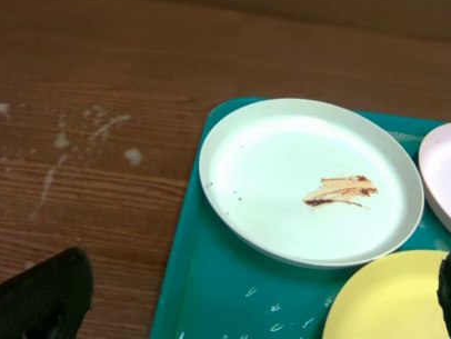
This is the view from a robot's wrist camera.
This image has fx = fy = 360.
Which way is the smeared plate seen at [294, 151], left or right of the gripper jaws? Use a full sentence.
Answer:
To center on the smeared plate seen at [294, 151], the arm must translate right.
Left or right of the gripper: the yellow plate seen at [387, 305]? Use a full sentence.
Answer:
The yellow plate seen at [387, 305] lies to the gripper's right.
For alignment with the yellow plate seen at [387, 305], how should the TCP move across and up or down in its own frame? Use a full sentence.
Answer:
The alignment correction needed for the yellow plate seen at [387, 305] in the gripper frame is 79 mm right and 125 mm down.
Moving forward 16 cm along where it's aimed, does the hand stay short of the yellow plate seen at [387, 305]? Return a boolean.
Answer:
false
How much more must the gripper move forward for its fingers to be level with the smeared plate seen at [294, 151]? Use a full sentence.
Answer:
The fingertips would come level with the smeared plate seen at [294, 151] after a forward move of 229 mm.
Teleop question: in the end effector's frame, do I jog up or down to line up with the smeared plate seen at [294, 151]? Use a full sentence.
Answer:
In the gripper's frame, the vertical direction toward the smeared plate seen at [294, 151] is down.
